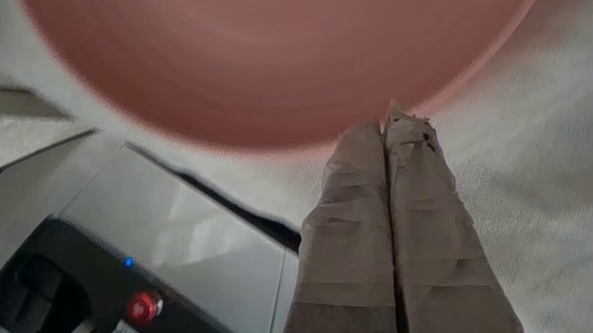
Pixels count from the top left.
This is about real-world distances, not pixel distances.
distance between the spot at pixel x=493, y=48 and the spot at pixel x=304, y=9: 2.7 in.
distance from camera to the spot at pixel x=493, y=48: 6.1 in.
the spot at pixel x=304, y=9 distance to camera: 7.4 in.
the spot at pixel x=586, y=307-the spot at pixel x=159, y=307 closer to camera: The spot at pixel x=586, y=307.
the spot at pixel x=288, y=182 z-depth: 8.0 in.
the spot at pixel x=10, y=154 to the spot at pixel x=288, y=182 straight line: 32.1 in.
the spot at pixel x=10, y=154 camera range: 34.7 in.
